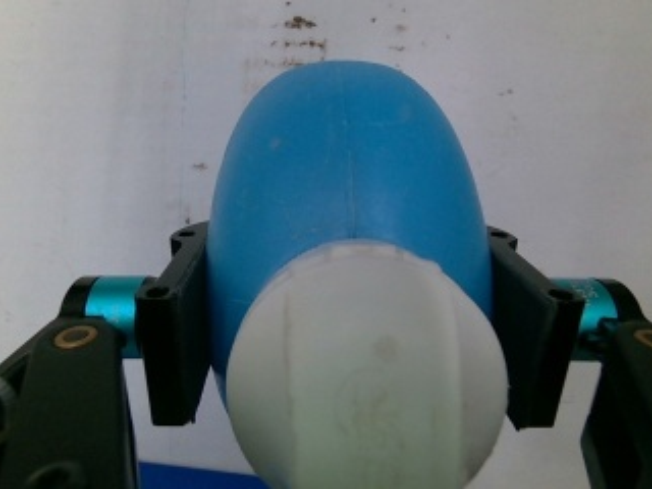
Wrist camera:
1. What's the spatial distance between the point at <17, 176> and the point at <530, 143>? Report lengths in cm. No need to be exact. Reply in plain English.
Measured in 3D, the distance from the point at <17, 176> to the point at <530, 143> is 29 centimeters.
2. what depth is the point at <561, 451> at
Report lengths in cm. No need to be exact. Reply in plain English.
The distance from the camera to the point at <561, 451> is 28 centimeters.
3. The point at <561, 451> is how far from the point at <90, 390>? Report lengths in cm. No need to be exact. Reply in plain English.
Straight-line distance, the point at <90, 390> to the point at <561, 451>: 30 centimeters.
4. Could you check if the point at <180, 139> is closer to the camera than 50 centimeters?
Yes
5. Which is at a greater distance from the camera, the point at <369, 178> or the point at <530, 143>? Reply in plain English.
Between the point at <369, 178> and the point at <530, 143>, the greater distance from the camera belongs to the point at <530, 143>.
